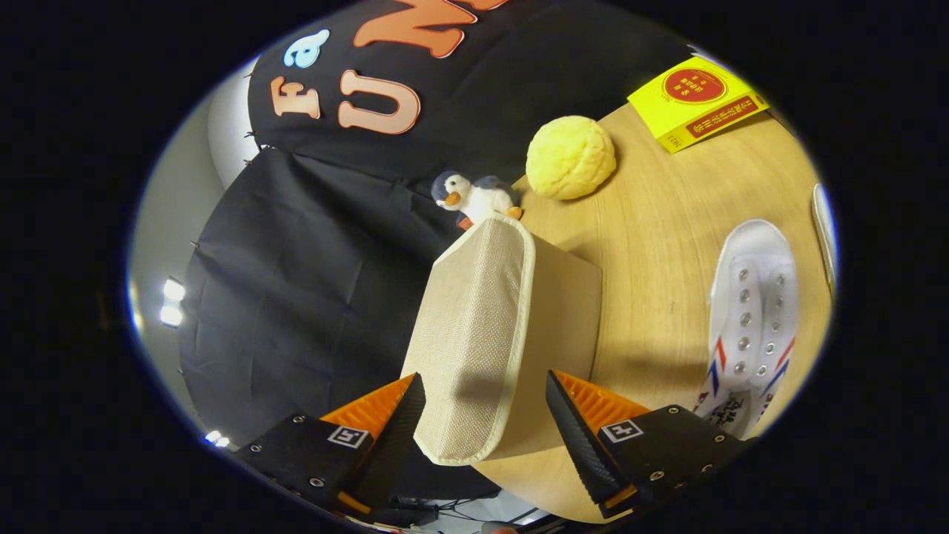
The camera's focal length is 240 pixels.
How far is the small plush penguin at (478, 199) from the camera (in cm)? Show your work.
Actual size ≈ 19.3 cm
Edge pixels: (432, 194), (514, 203)
Size in pixels = √((514 − 432)² + (203 − 194)²) = 82 px
Depth = focal length × actual size / size in pixels = 240 × 19.3 / 82 = 56.5 cm
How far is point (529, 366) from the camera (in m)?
0.19
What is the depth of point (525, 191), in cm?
59.2
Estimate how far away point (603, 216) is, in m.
0.32
